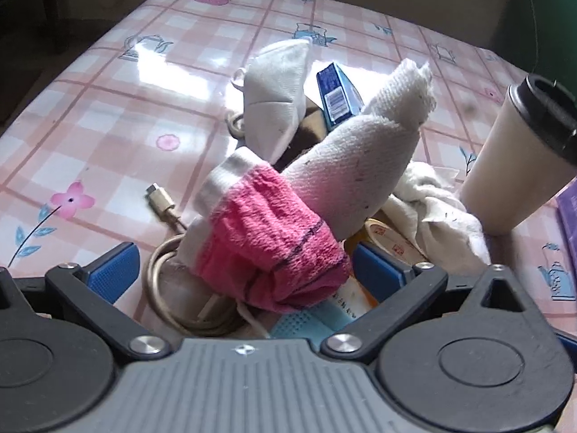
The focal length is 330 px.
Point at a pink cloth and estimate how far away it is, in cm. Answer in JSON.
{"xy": [270, 254], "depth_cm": 13.1}
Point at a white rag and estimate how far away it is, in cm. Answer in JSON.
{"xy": [424, 211], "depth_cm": 18.8}
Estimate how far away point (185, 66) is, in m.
0.32
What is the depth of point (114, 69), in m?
0.30
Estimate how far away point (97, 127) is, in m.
0.25
